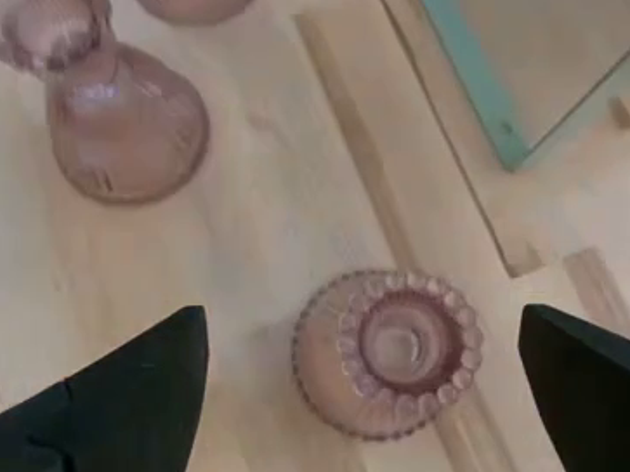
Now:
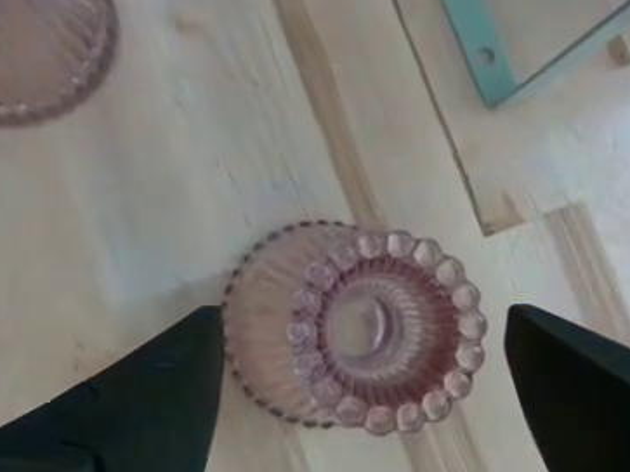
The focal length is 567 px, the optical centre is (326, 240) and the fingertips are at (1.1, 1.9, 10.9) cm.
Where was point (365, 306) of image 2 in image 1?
[401, 331]
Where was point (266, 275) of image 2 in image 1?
[326, 312]
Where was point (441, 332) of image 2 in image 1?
[451, 344]
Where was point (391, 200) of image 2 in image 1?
[428, 251]
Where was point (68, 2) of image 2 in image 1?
[174, 114]
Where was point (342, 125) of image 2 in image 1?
[386, 193]
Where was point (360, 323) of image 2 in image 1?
[399, 345]
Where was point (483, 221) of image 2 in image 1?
[509, 265]
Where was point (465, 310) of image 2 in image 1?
[466, 327]
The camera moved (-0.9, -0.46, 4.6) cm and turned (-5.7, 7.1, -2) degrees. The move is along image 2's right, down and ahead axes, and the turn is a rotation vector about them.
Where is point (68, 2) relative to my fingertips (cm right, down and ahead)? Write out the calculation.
In image 1: (174, 114)
Lens distortion: small
With the camera's turn undone = (174, 114) rotated by (5.7, -7.1, 2) degrees = (96, 39)
Disparity in y = 39 - 2 = 37 px
Pixels from centre = 39 - 240 = -201 px
Depth = (focal length * move down - pixels from centre * move ahead) / disparity = (567 * (-0.46) - (-201) * 4.6) / 37 = (-260.82 - (-924.6)) / 37 = 663.78 / 37 = 17.9 cm
Right of the camera = (x - centre x) * depth / focal length = (68 - 326) * 17.9 / 567 = -8.1 cm
Down from the camera = (y - centre y) * depth / focal length = (2 - 240) * 17.9 / 567 = -7.5 cm
From the fingertips = (right, down, depth) - fingertips = (-8.1, -7.5, 17.9) - (1.1, 1.9, 10.9) = (-9.2, -9.4, 7.0) cm
Would the fingertips close on that exact spot? no
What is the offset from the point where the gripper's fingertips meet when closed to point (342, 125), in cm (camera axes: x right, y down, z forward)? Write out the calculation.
In image 1: (386, 193)
Lens distortion: small
With the camera's turn undone = (386, 193) rotated by (5.7, -7.1, 2) degrees = (318, 137)
Disparity in x = 318 - 342 = -24 px
Pixels from centre = 318 - 326 = -8 px
Depth = (focal length * move right - pixels from centre * move ahead) / disparity = (567 * (-0.9) - (-8) * 4.6) / (-24) = (-510.3 - (-36.8)) / (-24) = -473.5 / (-24) = 19.7 cm
Right of the camera = (x - centre x) * depth / focal length = (342 - 326) * 19.7 / 567 = 0.6 cm
Down from the camera = (y - centre y) * depth / focal length = (125 - 240) * 19.7 / 567 = -4.0 cm
From the fingertips = (right, down, depth) - fingertips = (0.6, -4.0, 19.7) - (1.1, 1.9, 10.9) = (-0.5, -5.9, 8.8) cm
Would the fingertips close on that exact spot? no
